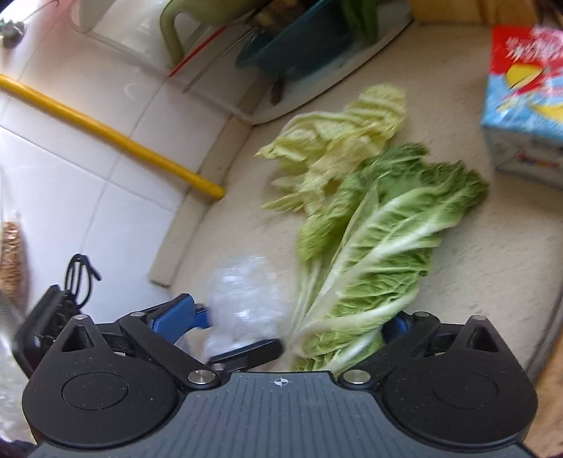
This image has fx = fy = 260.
Prompt: Locate a dark green cabbage leaf with one point. If it isn't there, say "n/a".
Response: (380, 240)

Prompt: how far is it the point at (177, 190) to the point at (287, 150)
Answer in centimeters. Round it.
Response: 24 cm

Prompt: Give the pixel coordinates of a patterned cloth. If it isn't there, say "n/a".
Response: n/a

Prompt: Calculate the distance from the point at (484, 173) to the point at (120, 80). Answer in centimeters. Round it.
Response: 45 cm

